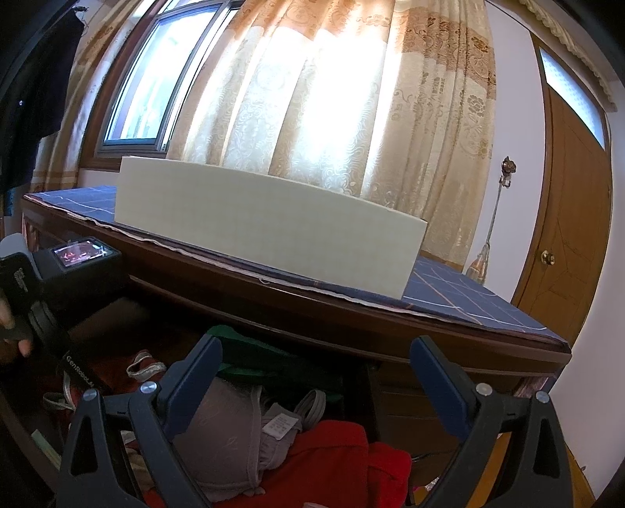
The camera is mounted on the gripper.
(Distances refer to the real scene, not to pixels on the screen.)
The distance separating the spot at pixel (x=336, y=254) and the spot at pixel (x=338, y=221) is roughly 3.2 centimetres.
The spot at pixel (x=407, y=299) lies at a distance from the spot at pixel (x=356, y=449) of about 16.8 centimetres.
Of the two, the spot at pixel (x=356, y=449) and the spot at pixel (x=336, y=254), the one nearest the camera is the spot at pixel (x=356, y=449).
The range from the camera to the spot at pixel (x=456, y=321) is 21.1 centimetres.
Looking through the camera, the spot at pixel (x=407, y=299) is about 24.8 centimetres away.
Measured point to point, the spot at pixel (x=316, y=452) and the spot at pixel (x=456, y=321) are 18.0 centimetres apart.
